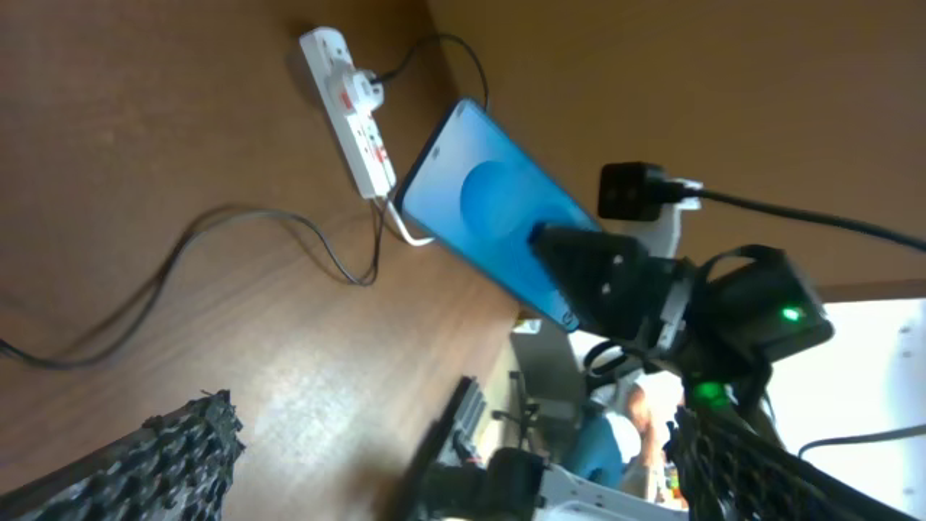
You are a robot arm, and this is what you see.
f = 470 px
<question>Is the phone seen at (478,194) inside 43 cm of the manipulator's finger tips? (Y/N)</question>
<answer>Y</answer>
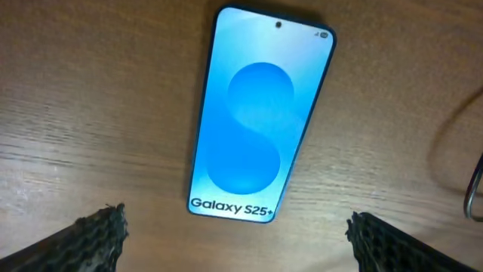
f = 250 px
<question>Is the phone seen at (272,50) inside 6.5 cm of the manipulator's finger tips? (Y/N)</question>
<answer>N</answer>
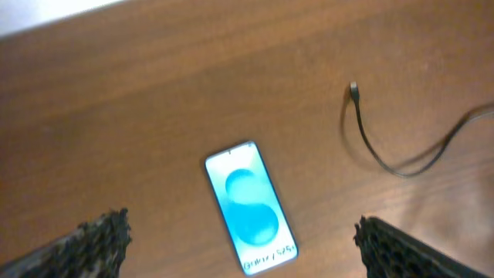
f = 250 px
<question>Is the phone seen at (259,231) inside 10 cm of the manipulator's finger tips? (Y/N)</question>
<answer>N</answer>
